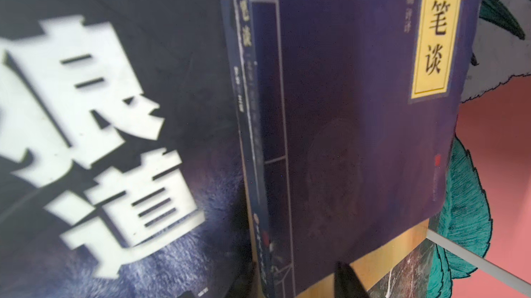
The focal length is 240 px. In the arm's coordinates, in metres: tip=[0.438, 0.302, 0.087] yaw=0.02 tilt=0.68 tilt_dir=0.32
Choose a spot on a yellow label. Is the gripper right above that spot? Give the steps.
Yellow label: at (435, 25)
Where the gripper would land: (276, 263)
Error right in the image ≈ 0.088 m
Error up in the image ≈ 0.093 m
Image right, in the arm's axes = (cos(yaw), sin(yaw)) = (cos(0.02), sin(0.02)) = (1.000, 0.020)
Image up, in the arm's axes = (-sin(yaw), cos(yaw)) = (-0.020, 1.000)
Move = error right × image right + error up × image up = 0.088 × (1.000, 0.020) + 0.093 × (-0.020, 1.000) = (0.086, 0.095) m
Goal = tip + move = (0.438, 0.302) + (0.086, 0.095) = (0.524, 0.397) m
Length of the move = √(0.086² + 0.095²) = 0.128 m
Lined up (within 0.02 m)? 0.128 ≥ 0.02, so no
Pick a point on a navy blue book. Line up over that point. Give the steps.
Navy blue book: at (350, 15)
Where the gripper would land: (276, 263)
Error right in the image ≈ 0.032 m
Error up in the image ≈ 0.092 m
Image right, in the arm's axes = (cos(yaw), sin(yaw)) = (cos(0.02), sin(0.02)) = (1.000, 0.020)
Image up, in the arm's axes = (-sin(yaw), cos(yaw)) = (-0.020, 1.000)
Move = error right × image right + error up × image up = 0.032 × (1.000, 0.020) + 0.092 × (-0.020, 1.000) = (0.030, 0.093) m
Goal = tip + move = (0.438, 0.302) + (0.030, 0.093) = (0.468, 0.395) m
Length of the move = √(0.030² + 0.093²) = 0.098 m
Lined up already (within 0.02 m)? 0.098 ≥ 0.02, so no
